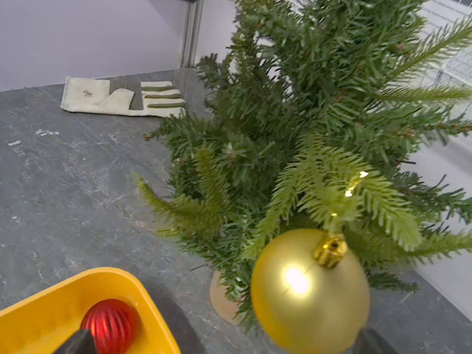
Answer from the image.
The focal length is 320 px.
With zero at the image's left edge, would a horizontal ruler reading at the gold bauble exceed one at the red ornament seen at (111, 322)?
yes
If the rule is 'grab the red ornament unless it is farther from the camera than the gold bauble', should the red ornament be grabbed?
no
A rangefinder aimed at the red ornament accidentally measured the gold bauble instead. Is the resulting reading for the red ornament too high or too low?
too low
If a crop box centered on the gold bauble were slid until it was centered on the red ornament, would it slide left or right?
left
